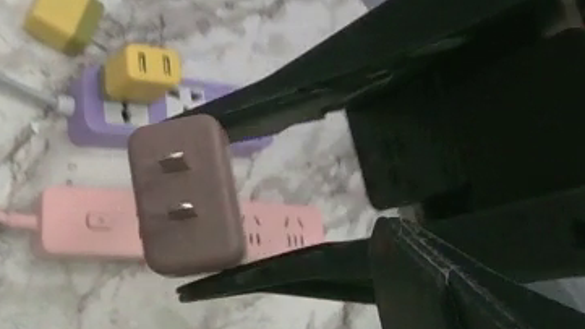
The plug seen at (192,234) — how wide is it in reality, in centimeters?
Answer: approximately 2.8 centimeters
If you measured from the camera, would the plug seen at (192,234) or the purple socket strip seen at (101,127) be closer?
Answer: the plug
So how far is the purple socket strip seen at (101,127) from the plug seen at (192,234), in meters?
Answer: approximately 0.298 meters
